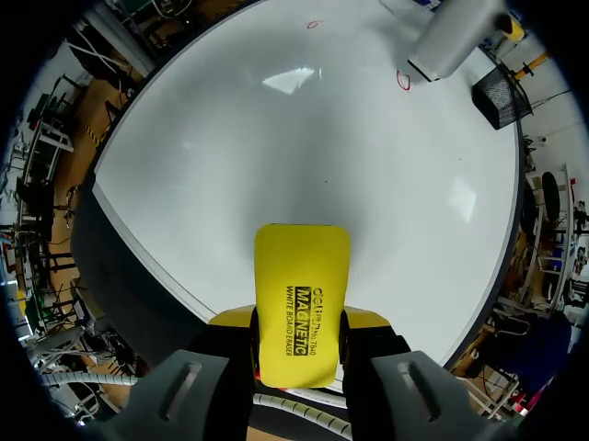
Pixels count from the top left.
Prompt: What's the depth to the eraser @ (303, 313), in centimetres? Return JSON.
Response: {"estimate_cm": 9.0}

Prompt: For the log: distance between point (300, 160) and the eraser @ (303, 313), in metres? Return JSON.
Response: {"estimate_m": 0.125}

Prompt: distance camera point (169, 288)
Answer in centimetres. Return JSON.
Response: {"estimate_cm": 16.0}

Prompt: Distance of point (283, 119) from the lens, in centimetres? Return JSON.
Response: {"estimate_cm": 16.4}

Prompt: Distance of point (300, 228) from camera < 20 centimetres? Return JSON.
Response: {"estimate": true}

